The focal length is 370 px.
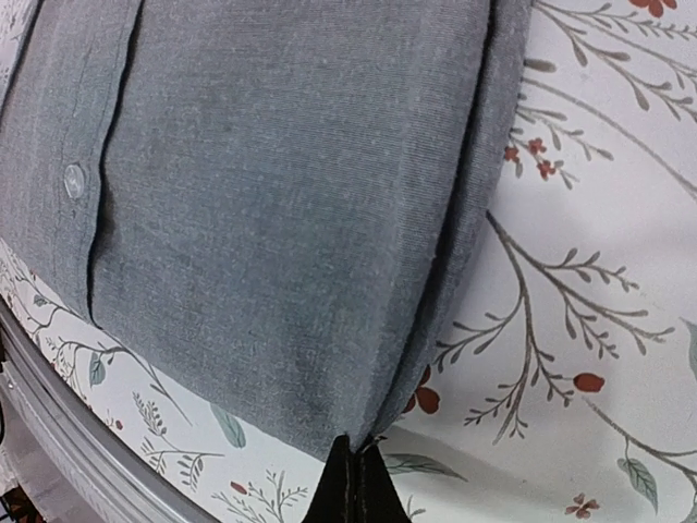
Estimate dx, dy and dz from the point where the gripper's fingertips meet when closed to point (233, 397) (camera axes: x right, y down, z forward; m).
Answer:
(-0.040, -0.008, 0.018)

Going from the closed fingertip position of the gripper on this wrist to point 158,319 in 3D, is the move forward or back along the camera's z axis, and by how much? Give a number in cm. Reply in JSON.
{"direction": "forward", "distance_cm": 2.9}

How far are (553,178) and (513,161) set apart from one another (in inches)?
0.40

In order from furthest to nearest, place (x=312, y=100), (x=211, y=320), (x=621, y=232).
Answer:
(x=211, y=320) > (x=312, y=100) > (x=621, y=232)

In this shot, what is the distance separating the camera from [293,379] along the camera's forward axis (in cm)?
10.1

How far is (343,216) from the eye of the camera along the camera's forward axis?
3.59 inches

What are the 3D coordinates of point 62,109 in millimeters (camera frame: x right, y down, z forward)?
(-146, -76, 138)

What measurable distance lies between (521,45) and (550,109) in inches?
0.65

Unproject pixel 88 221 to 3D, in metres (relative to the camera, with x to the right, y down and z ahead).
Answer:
(-0.116, -0.017, 0.136)

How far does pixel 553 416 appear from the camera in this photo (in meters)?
0.081

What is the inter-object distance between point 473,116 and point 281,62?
0.053 metres

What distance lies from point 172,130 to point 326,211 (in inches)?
2.47

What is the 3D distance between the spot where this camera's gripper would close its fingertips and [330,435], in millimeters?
9

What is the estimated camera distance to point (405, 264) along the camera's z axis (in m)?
0.084

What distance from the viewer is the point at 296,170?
0.307 feet

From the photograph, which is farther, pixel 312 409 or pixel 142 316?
pixel 142 316

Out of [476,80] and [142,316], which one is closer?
[476,80]

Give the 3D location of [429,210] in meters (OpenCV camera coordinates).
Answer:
(0.017, -0.011, 0.081)

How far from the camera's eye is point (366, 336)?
3.56 inches

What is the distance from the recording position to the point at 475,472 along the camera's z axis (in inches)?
3.58

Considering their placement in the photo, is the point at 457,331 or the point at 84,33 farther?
the point at 84,33

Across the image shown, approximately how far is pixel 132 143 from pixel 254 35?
0.207 feet

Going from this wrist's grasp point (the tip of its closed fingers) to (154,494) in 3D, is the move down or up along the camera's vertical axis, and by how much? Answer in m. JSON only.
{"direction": "down", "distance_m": 0.084}

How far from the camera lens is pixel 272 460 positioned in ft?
0.392

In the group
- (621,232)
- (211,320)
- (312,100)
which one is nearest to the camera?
(621,232)

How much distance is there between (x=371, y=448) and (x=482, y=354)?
0.036m

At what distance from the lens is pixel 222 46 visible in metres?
0.096
